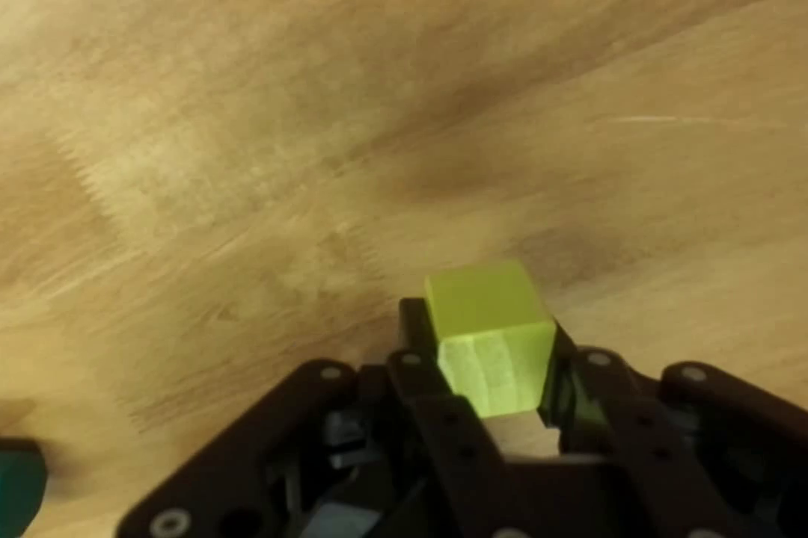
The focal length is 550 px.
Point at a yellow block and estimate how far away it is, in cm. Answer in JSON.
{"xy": [497, 369], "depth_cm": 14.1}
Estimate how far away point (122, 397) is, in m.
0.245
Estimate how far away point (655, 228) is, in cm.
20.1
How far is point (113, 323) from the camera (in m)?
0.227
